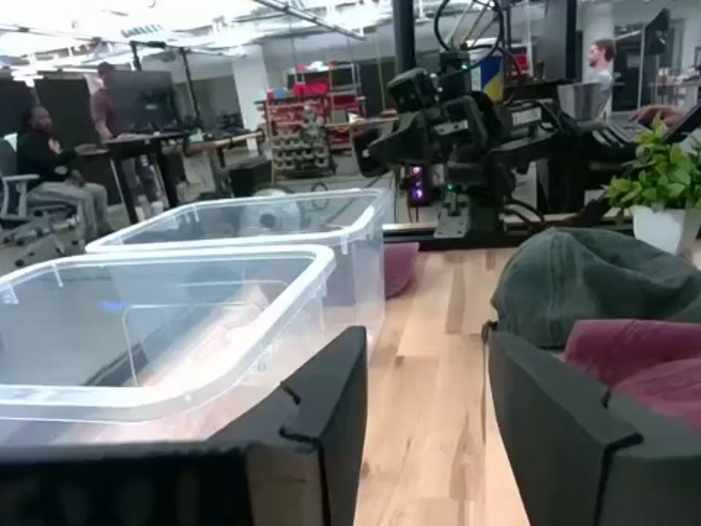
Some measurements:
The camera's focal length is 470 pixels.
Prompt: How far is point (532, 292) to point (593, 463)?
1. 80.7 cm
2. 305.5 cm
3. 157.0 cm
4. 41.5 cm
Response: 4. 41.5 cm

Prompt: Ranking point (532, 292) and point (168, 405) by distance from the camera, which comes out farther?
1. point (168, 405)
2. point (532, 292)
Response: 2. point (532, 292)

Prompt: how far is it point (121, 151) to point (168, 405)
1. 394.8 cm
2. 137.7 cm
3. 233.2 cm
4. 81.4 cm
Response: 1. 394.8 cm

